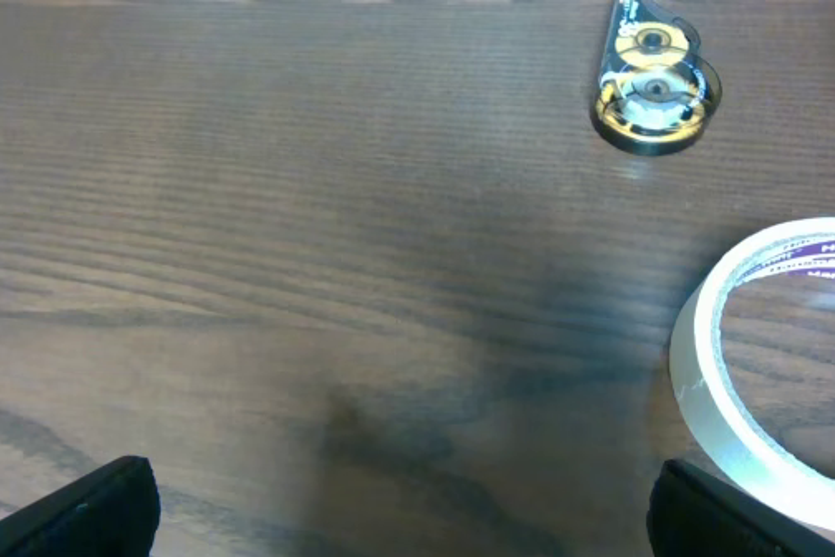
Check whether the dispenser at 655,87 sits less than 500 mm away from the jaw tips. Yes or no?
Yes
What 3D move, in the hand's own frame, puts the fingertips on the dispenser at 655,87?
102 mm right, 54 mm up, 158 mm forward
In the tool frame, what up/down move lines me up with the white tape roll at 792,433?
37 mm down
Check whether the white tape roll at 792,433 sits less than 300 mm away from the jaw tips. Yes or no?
Yes
